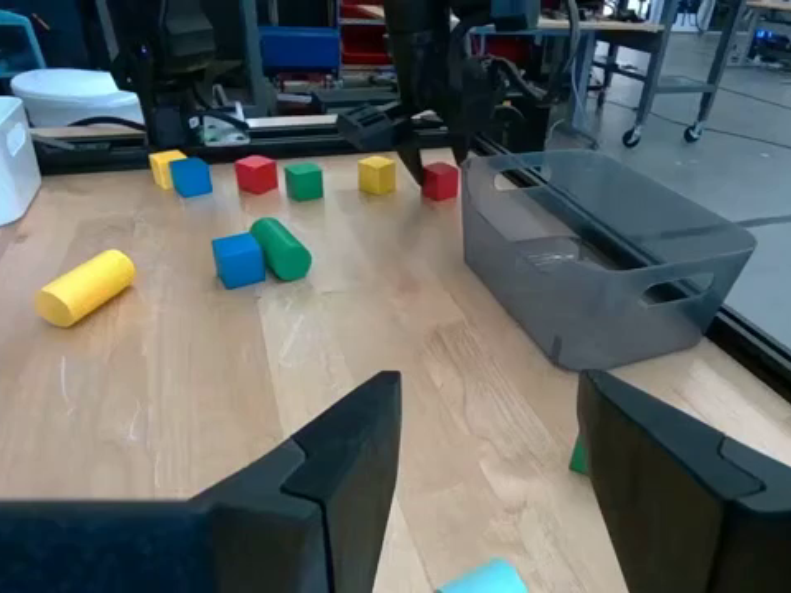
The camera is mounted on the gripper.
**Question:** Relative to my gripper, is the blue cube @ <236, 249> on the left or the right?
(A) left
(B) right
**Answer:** A

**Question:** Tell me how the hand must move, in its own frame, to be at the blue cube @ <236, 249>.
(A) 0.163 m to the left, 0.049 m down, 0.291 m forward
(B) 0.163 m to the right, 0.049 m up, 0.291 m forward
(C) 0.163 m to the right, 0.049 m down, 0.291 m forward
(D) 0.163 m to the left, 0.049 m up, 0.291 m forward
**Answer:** A

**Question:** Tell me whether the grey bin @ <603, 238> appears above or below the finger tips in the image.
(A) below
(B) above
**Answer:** B

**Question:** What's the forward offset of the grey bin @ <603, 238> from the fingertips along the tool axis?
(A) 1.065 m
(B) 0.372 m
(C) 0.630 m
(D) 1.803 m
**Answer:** B

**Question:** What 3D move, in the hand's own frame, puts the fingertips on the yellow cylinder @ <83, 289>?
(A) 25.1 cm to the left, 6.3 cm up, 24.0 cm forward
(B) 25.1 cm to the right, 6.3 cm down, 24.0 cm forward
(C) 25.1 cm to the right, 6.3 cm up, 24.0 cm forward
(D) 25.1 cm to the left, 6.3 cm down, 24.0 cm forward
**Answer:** D

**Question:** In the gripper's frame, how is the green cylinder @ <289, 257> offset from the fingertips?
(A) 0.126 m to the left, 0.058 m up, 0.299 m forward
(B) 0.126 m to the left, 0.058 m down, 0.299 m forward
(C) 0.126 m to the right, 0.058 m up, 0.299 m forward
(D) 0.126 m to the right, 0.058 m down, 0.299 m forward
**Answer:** B

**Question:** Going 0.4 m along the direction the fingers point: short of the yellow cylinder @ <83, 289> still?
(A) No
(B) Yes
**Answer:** A

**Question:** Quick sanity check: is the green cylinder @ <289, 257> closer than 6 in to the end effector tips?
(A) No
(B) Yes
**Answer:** A

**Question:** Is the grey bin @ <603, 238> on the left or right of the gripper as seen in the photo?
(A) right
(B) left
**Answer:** A

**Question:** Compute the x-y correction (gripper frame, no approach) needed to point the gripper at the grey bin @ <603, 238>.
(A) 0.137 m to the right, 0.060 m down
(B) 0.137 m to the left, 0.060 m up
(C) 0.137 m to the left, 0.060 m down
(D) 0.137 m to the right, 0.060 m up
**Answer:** A

